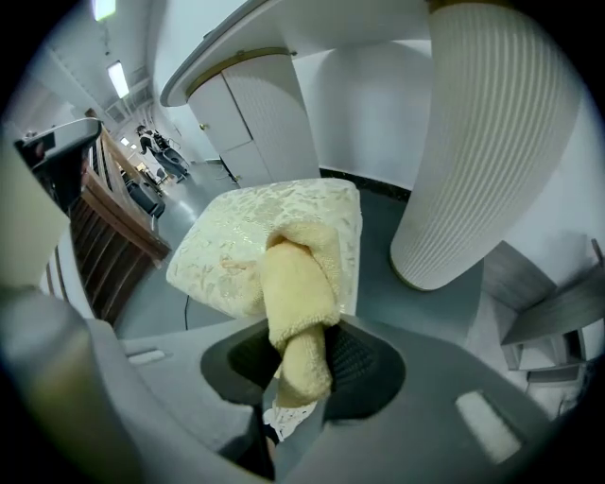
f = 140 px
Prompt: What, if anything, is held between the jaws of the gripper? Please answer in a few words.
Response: A fuzzy yellow cloth

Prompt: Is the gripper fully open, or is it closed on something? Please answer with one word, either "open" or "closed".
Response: Closed

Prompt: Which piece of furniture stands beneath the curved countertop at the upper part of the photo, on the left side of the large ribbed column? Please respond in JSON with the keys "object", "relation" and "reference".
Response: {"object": "white cabinet", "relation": "under", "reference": "curved countertop"}

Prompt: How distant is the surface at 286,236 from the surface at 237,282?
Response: approx. 9.6 cm

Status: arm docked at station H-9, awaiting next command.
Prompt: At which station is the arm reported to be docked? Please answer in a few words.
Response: Station H-9

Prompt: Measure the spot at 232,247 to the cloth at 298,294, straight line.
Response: approx. 14.8 cm

